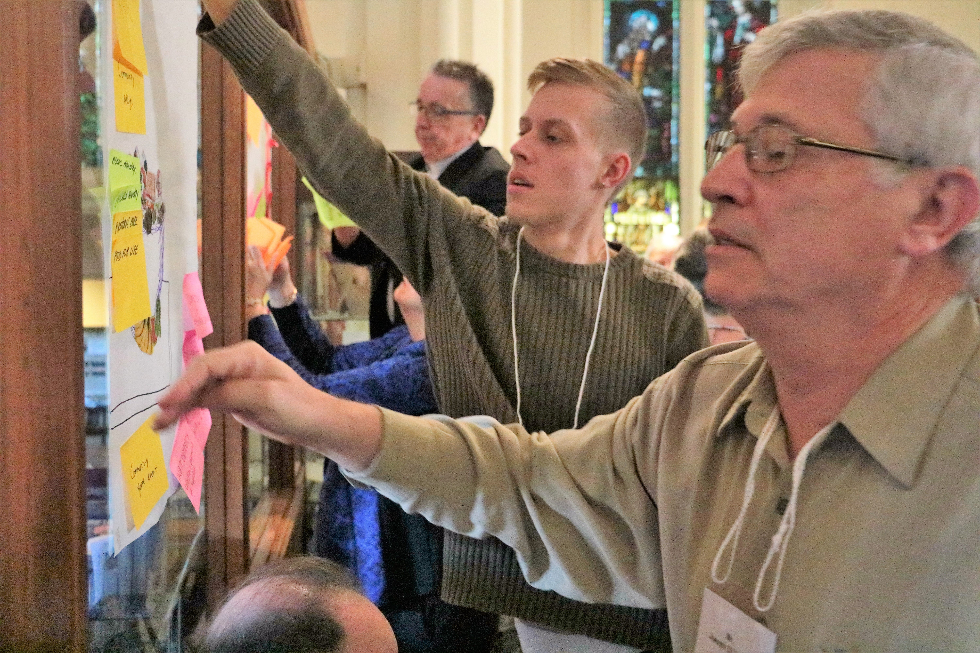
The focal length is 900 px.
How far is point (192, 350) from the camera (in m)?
1.373
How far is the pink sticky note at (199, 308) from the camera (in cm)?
140.7
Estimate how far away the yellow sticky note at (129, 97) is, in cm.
103.7
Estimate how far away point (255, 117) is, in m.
2.291
